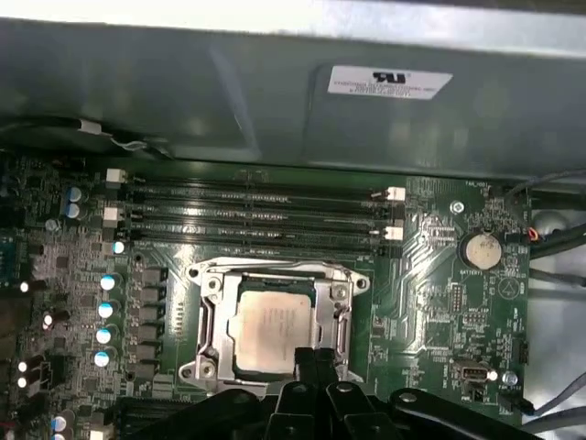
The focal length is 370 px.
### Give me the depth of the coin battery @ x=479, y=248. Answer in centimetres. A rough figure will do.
It's roughly 20 centimetres from the lens.

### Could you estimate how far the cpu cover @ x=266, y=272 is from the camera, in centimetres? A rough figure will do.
20 centimetres from the camera.

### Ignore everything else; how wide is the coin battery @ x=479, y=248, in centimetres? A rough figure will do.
About 2 centimetres across.

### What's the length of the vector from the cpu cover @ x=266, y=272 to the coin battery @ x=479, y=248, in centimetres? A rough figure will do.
Around 12 centimetres, point to point.

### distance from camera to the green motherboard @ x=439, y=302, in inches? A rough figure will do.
It's about 8 inches away.

